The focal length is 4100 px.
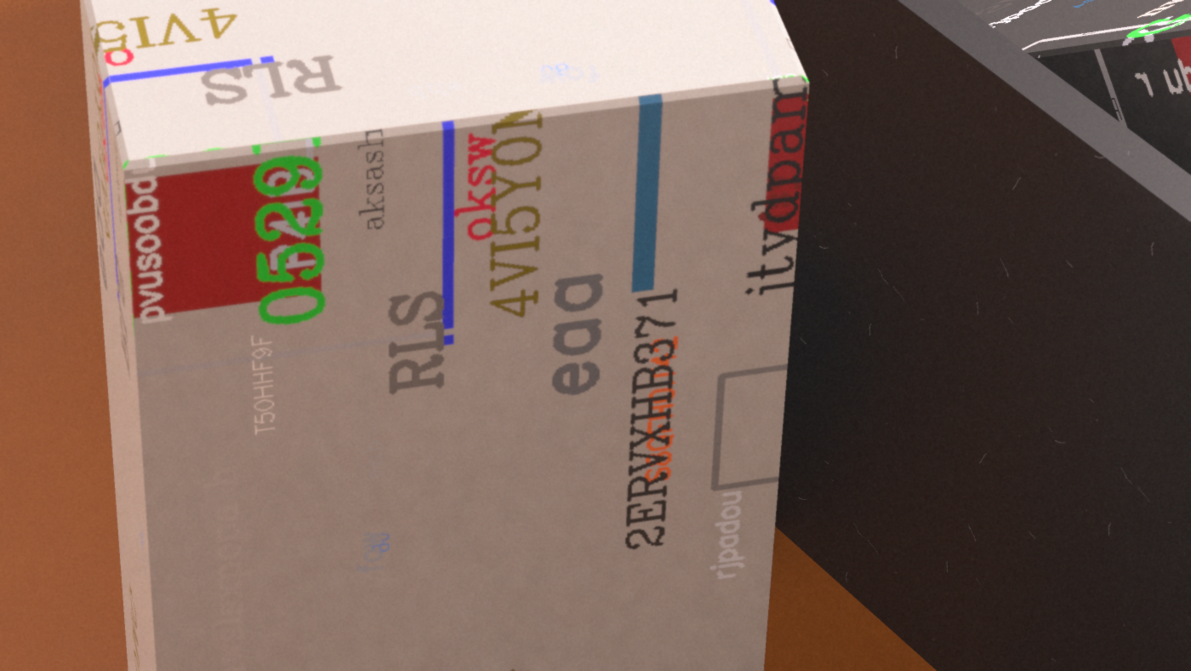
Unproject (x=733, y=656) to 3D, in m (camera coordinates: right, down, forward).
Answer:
(0.019, 0.045, 0.572)

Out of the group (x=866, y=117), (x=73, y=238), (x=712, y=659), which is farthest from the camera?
(x=73, y=238)

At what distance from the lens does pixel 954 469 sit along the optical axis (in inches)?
24.78

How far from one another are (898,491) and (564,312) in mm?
137

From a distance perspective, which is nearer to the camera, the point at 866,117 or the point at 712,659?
the point at 712,659

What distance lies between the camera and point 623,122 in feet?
1.650

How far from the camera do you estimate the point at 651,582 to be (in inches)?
21.98

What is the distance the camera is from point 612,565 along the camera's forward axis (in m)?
0.554

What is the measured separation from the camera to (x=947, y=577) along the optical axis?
2.113 feet

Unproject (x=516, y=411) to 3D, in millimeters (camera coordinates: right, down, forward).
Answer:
(-10, 10, 531)

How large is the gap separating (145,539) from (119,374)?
22 mm

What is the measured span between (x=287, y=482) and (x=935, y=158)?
0.401 feet

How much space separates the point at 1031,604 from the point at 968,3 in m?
0.125

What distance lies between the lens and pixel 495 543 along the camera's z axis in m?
0.546

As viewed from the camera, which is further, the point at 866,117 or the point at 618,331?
the point at 866,117

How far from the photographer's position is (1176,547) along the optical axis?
59.0 centimetres

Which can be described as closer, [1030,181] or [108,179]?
[108,179]

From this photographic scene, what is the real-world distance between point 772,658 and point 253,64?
0.190 metres

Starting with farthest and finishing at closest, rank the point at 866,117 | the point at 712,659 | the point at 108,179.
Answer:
1. the point at 866,117
2. the point at 712,659
3. the point at 108,179

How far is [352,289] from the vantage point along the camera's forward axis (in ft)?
1.675

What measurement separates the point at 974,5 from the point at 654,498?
0.180m

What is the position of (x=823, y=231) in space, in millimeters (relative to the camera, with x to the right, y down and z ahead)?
(35, -16, 633)

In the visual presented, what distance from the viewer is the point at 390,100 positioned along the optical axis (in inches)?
19.67
